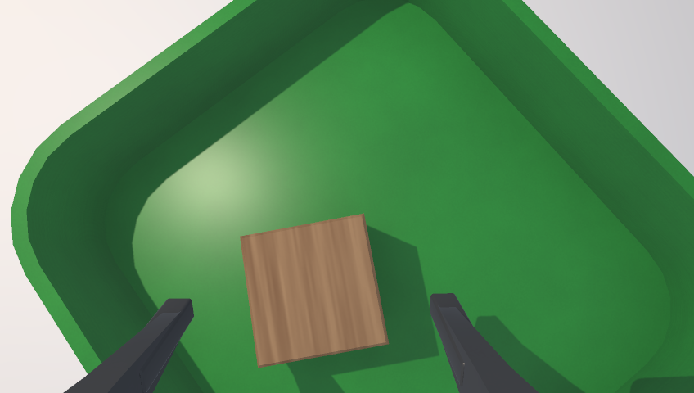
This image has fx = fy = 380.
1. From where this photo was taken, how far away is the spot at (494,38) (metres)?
0.179
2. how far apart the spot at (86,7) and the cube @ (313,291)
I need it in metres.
0.218
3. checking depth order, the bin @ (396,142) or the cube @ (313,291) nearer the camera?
cube
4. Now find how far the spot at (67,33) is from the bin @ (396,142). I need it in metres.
0.201
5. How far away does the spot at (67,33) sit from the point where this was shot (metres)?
0.219
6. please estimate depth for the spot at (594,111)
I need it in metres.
0.157
